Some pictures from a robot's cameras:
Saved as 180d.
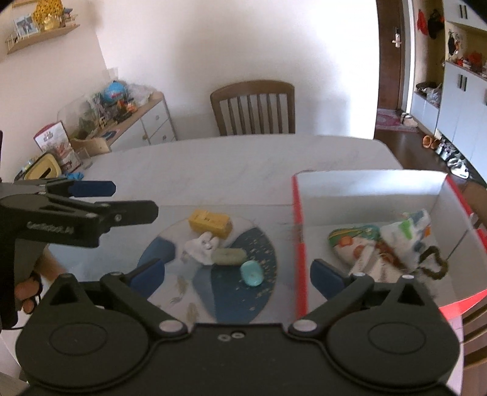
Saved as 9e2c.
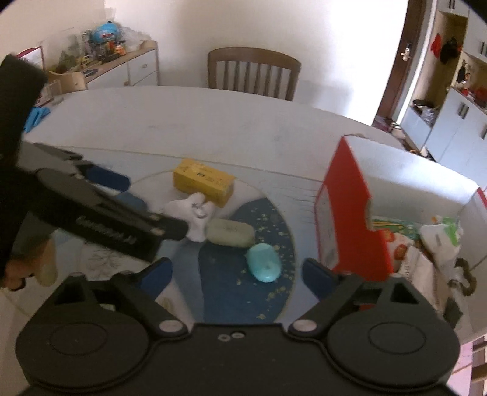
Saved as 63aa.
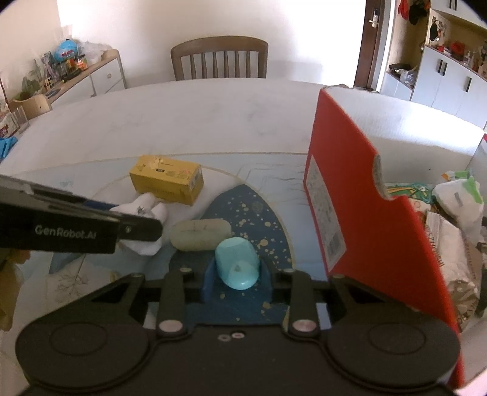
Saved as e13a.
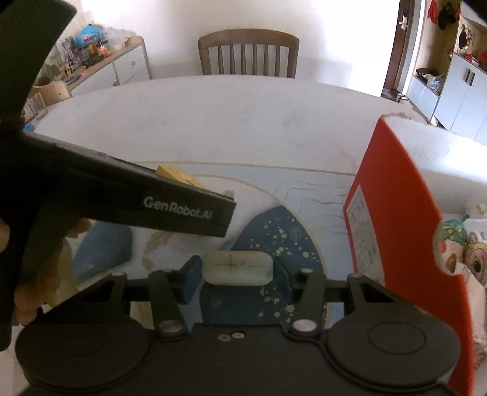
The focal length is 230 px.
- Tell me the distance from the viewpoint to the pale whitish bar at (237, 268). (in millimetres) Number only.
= 134
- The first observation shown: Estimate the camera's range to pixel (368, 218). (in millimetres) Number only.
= 349
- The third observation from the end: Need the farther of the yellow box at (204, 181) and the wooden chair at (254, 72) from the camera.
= wooden chair
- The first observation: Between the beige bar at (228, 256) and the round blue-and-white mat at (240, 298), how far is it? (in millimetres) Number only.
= 67
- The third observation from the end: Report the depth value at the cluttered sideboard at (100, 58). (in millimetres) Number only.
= 752
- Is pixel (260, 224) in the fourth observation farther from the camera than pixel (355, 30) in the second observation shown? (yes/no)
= No
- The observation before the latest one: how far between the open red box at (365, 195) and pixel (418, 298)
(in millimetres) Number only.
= 65
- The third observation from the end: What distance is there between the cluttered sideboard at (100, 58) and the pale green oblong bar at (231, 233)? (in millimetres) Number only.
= 1115
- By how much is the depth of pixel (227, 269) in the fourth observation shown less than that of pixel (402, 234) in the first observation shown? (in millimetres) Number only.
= 114
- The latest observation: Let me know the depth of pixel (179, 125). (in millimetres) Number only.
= 323
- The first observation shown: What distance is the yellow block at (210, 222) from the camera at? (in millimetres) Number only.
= 381
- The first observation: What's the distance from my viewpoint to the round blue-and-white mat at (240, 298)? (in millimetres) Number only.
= 305
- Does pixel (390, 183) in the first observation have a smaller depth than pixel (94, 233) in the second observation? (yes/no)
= No
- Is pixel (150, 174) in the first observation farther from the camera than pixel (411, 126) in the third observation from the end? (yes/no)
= No
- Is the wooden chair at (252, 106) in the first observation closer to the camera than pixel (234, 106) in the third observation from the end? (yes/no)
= No
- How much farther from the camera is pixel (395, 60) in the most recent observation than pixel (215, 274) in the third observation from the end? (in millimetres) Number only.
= 1625
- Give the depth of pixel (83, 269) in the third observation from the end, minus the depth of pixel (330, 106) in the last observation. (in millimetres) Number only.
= -150
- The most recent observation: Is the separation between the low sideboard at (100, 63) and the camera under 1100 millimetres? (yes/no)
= Yes
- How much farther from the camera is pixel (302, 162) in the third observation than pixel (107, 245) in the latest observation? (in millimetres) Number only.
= 64
